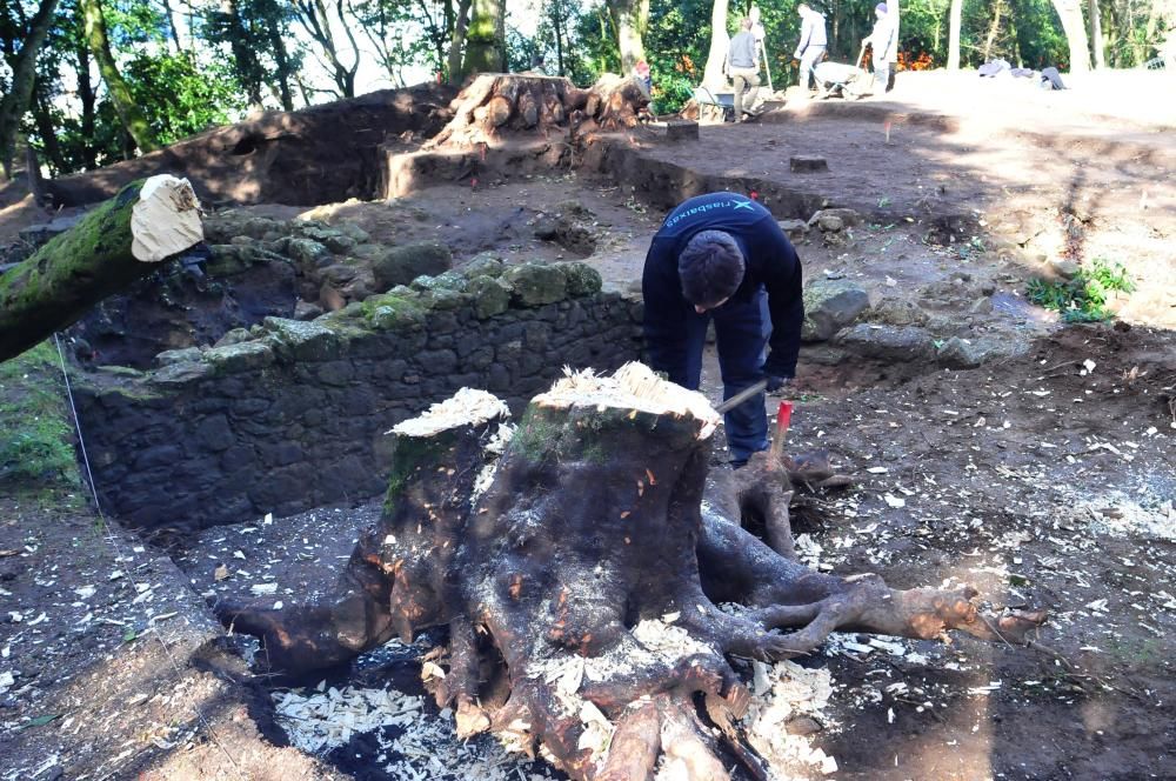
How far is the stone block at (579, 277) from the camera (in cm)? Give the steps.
Edges: (555, 263), (601, 290)
True size: about 38.3 cm
Apparent size = sqrt((601 - 555)^2 + (290 - 263)^2) = 53 px
Focal length: about 860 px
Depth = focal length * true size / apparent size = 860 * 38.3 / 53 = 621.5 cm
